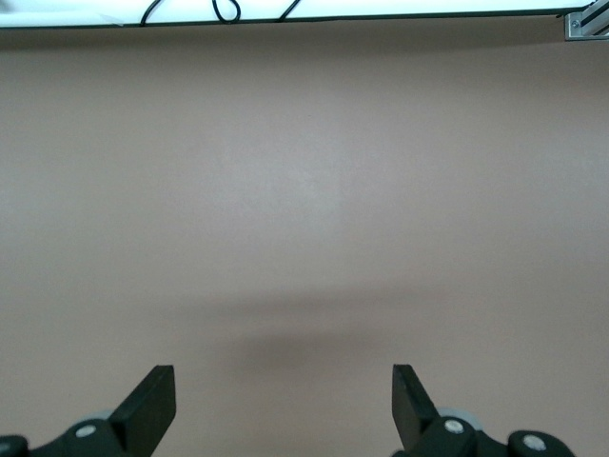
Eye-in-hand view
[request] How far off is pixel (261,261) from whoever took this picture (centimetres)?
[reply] 59.9
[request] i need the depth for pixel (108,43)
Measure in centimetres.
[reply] 58.7
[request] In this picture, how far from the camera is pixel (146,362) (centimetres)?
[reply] 59.9
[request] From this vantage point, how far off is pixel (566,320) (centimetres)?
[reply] 61.0
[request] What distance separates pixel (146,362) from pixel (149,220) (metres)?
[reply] 0.232
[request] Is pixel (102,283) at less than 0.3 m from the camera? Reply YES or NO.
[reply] NO
